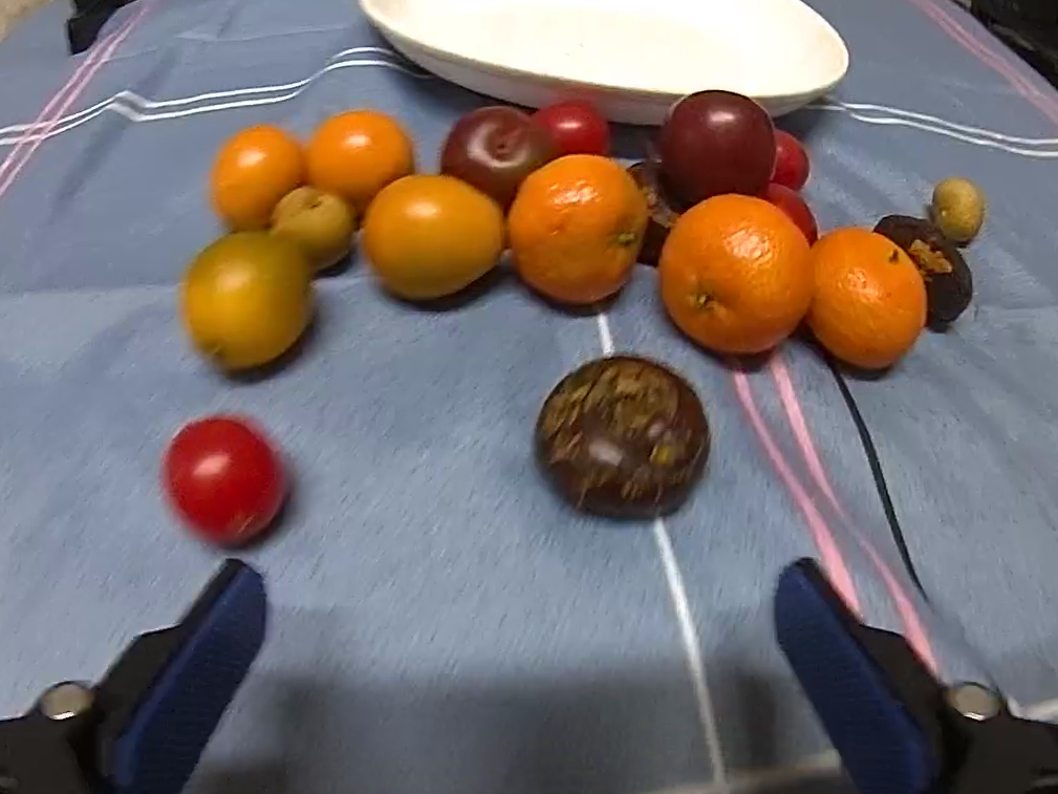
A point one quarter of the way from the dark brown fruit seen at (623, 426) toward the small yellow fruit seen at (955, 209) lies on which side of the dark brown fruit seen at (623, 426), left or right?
right
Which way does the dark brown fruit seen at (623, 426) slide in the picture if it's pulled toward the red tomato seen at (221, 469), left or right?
left
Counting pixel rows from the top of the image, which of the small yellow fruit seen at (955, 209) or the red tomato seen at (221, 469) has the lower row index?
the small yellow fruit
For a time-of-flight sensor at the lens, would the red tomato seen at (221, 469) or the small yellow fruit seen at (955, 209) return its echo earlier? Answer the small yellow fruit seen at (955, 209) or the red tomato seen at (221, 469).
the red tomato
